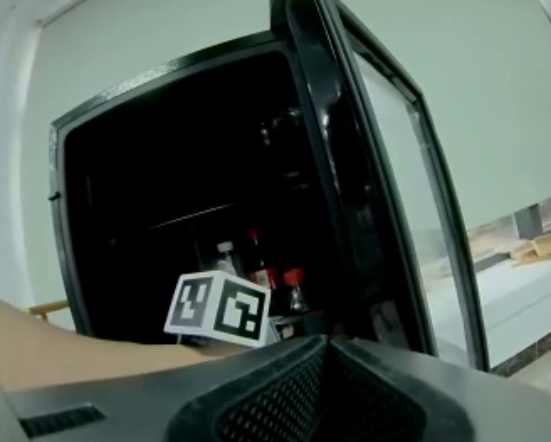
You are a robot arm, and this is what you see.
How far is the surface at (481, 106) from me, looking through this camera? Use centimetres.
I'd say 86.6 centimetres.
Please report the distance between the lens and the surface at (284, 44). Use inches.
The surface at (284, 44) sits about 9.8 inches away.
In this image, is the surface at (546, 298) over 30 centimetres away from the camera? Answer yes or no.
yes
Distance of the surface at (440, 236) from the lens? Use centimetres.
Approximately 40.4 centimetres.
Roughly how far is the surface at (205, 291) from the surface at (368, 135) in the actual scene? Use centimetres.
20.6 centimetres
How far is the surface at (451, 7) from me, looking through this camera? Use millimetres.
Its depth is about 877 millimetres.
